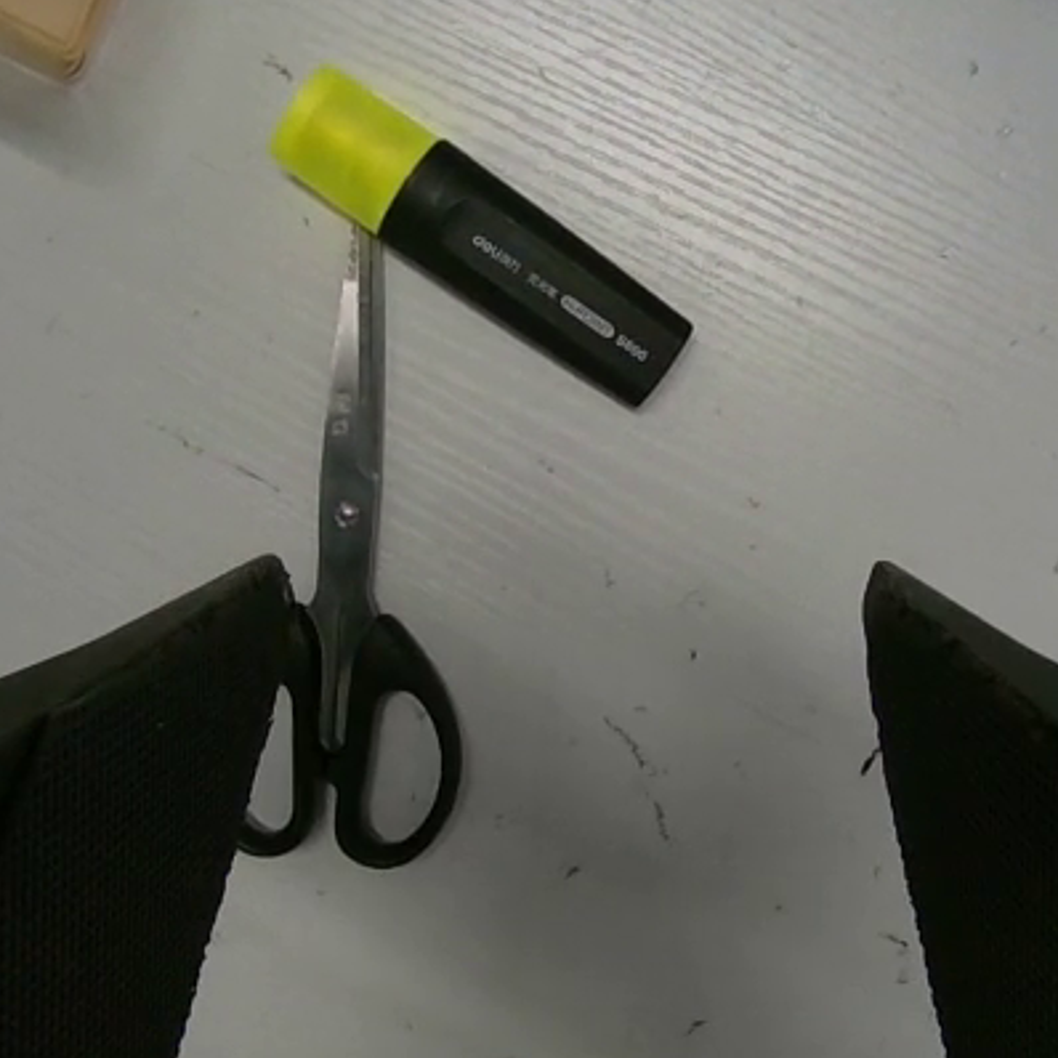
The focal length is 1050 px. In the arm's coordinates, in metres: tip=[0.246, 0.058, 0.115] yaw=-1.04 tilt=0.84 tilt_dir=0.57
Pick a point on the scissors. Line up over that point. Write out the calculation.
Scissors: at (360, 663)
Spot straight below the gripper: (610, 515)
Offset right in the picture: about -0.061 m
Offset up in the picture: about -0.037 m
Picture right, in the arm's axes = (cos(yaw), sin(yaw)) = (cos(-1.04), sin(-1.04)) = (0.506, -0.862)
Picture up, in the arm's axes = (-sin(yaw), cos(yaw)) = (0.862, 0.506)
Move = offset right * picture right + offset up * picture up = -0.061 * (0.506, -0.862) + (-0.037) * (0.862, 0.506) = (-0.063, 0.034) m
Target = tip + move = (0.246, 0.058) + (-0.063, 0.034) = (0.183, 0.092) m
Length of the move = sqrt((-0.063)^2 + 0.034^2) = 0.072 m
Already lined up (within 0.02 m)? 0.072 >= 0.02, so no
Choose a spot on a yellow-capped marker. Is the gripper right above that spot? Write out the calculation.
Yellow-capped marker: at (360, 152)
Spot straight below the gripper: (610, 515)
Offset right in the picture: about -0.057 m
Offset up in the picture: about 0.083 m
Picture right, in the arm's axes = (cos(yaw), sin(yaw)) = (cos(-1.04), sin(-1.04)) = (0.506, -0.862)
Picture up, in the arm's axes = (-sin(yaw), cos(yaw)) = (0.862, 0.506)
Move = offset right * picture right + offset up * picture up = -0.057 * (0.506, -0.862) + 0.083 * (0.862, 0.506) = (0.043, 0.091) m
Target = tip + move = (0.246, 0.058) + (0.043, 0.091) = (0.289, 0.149) m
Length of the move = sqrt(0.043^2 + 0.091^2) = 0.101 m
Lined up (within 0.02 m)? 0.101 >= 0.02, so no
